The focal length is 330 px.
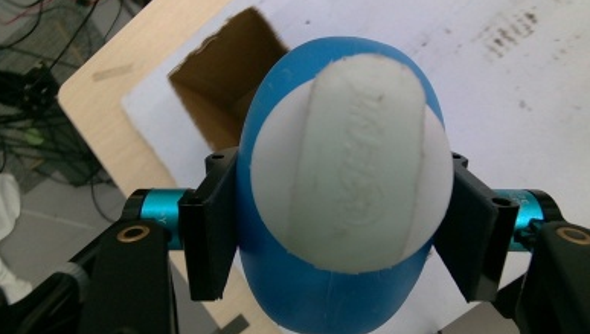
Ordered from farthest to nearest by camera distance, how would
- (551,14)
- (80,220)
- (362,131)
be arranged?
1. (80,220)
2. (551,14)
3. (362,131)

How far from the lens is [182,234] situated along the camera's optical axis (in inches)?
3.13

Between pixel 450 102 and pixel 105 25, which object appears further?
pixel 105 25

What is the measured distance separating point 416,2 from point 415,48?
0.057m

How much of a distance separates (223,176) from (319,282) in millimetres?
38

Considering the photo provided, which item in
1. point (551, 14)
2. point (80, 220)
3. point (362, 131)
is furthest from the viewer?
point (80, 220)

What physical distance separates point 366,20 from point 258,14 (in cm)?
18.0

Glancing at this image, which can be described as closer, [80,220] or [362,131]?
[362,131]

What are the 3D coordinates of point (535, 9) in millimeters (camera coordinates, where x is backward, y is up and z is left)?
(-380, 186, -286)

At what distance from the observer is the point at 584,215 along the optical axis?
37.6 cm

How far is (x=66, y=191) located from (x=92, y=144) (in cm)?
96.1

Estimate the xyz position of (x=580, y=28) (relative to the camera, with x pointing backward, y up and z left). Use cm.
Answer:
(-37.3, 16.2, -33.2)

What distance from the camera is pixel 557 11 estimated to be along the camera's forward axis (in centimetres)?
37.7

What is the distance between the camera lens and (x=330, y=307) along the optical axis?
0.292 ft

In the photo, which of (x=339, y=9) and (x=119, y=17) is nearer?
(x=339, y=9)

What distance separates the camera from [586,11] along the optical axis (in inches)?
14.64

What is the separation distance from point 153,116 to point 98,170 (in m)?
0.941

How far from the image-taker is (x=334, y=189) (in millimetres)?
63

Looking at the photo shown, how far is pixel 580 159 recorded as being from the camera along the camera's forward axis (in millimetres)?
376

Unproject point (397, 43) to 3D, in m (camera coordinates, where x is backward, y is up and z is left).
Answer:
(-0.407, 0.154, -0.128)

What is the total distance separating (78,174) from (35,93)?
0.356m

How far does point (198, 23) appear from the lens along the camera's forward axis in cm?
45.5

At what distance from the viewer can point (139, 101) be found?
47.2 centimetres
